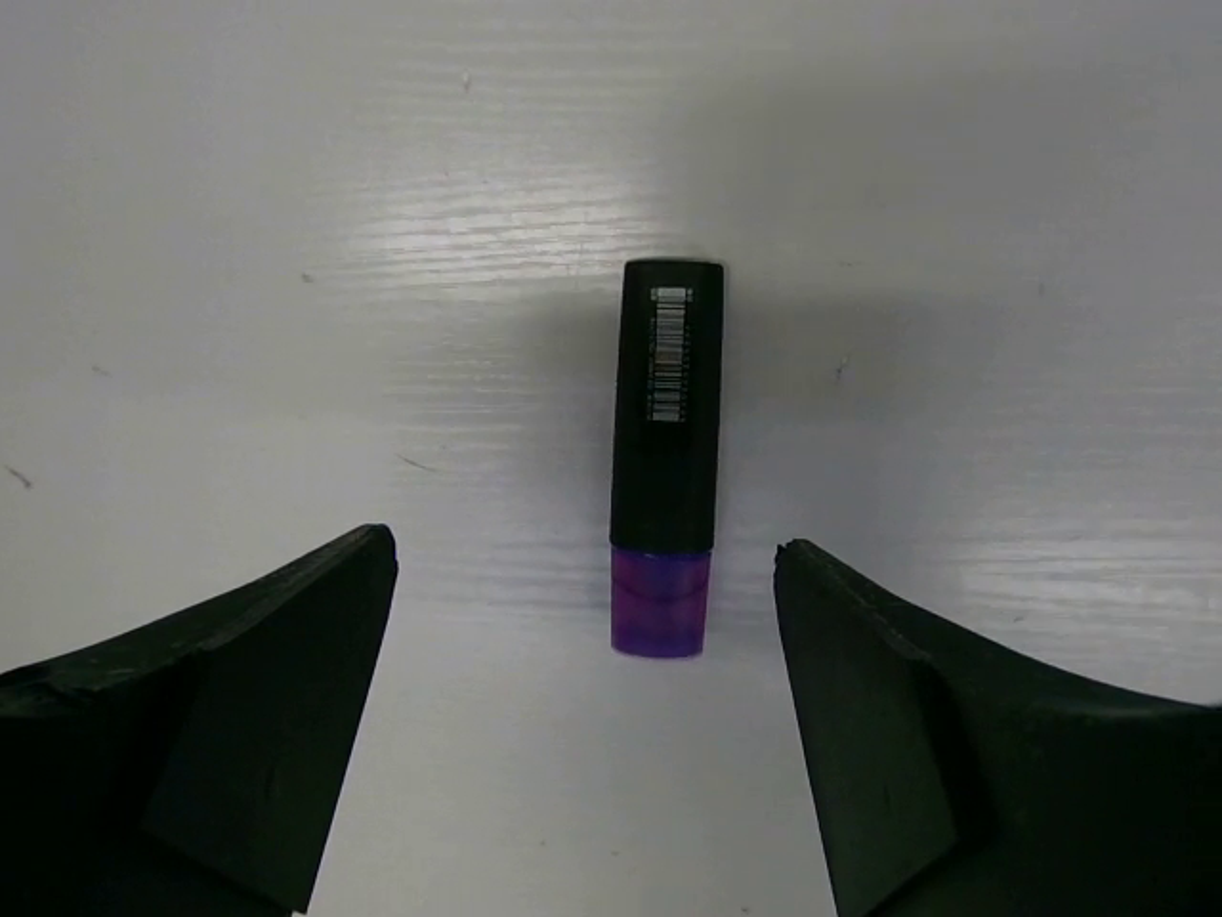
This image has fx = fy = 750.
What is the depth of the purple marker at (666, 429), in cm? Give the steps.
Actual size ≈ 10.4 cm
Edges: (656, 656), (674, 259)
Apparent size = √((674 - 656)² + (656 - 259)²) = 397 px
Distance = focal length × actual size / apparent size = 750 × 10.4 / 397 = 19.6 cm
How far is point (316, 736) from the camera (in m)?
0.113
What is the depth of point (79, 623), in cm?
24.2
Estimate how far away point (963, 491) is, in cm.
19.6
